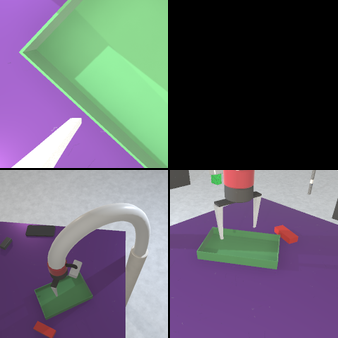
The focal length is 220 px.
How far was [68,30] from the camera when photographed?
8.64 inches

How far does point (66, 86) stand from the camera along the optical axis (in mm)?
218

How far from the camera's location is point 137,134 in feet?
0.750

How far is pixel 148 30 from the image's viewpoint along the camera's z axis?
0.652 feet

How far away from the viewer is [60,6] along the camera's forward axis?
0.219 metres

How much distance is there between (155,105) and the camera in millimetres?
215

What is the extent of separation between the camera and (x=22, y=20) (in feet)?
0.761
